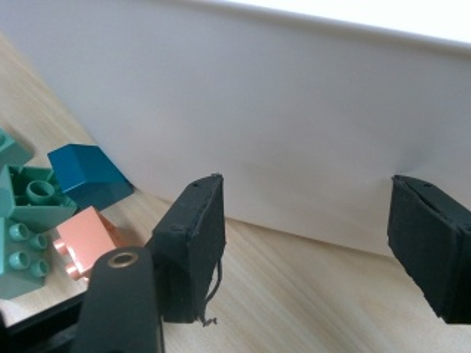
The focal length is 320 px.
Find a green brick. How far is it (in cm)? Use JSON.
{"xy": [8, 264], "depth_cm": 15.4}
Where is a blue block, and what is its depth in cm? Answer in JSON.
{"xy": [94, 183], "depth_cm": 18.0}
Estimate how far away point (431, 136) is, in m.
0.081
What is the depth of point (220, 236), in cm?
9.3
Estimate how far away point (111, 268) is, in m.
0.063
